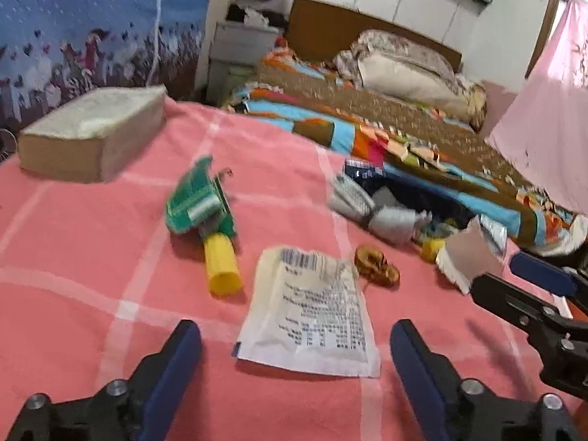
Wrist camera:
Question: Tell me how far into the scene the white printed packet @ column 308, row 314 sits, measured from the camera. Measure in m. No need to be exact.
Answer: Maybe 0.13 metres.

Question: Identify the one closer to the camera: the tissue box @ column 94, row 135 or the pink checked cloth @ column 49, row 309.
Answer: The pink checked cloth is the nearer one.

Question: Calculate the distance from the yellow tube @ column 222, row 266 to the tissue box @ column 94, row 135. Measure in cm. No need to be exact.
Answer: It comes to 13 centimetres.

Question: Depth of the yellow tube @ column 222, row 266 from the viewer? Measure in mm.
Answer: Approximately 136 millimetres.

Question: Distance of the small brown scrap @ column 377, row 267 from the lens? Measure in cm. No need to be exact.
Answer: 17 centimetres or so.

